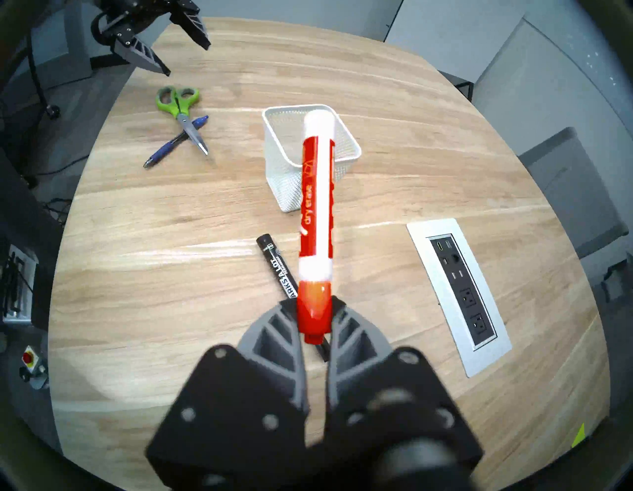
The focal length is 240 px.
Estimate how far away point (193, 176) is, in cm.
33.1
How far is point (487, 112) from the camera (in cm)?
215.6
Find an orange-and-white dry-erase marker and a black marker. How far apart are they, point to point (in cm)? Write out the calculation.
Orange-and-white dry-erase marker: at (317, 186), depth ≈ 11.4 cm
Black marker: at (271, 253), depth ≈ 28.8 cm
Offset in the image plane ≈ 6.7 cm
Depth offset = 28.8 − 11.4 = 17.4 cm
Distance = √(offset in the image plane² + depth offset²) = √(6.7² + 17.4²) = 18.6 cm
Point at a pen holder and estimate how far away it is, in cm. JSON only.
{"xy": [282, 120], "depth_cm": 28.9}
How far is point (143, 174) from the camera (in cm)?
31.1
